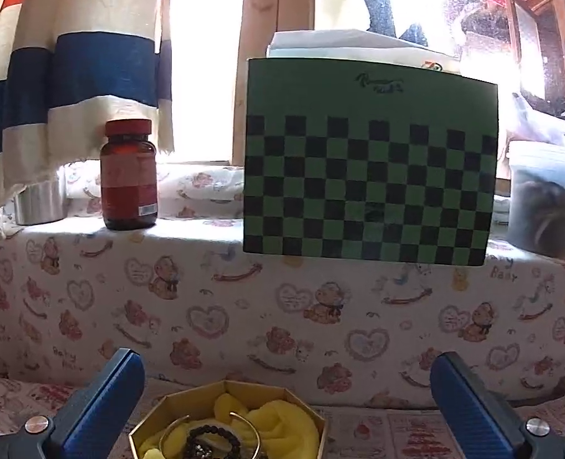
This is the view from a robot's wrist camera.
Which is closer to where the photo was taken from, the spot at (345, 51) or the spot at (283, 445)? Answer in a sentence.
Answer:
The spot at (283, 445) is the nearer one.
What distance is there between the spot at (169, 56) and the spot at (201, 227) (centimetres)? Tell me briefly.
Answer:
~18.3 cm
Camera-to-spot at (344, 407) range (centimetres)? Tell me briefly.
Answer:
About 27.1 cm.
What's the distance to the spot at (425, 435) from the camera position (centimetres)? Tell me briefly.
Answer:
Roughly 22.3 cm from the viewpoint.
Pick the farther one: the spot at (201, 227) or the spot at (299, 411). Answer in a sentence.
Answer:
The spot at (201, 227) is deeper.
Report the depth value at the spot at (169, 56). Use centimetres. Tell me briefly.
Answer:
About 30.5 cm.
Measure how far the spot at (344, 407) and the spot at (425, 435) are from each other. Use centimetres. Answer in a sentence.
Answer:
It's about 7.9 cm.
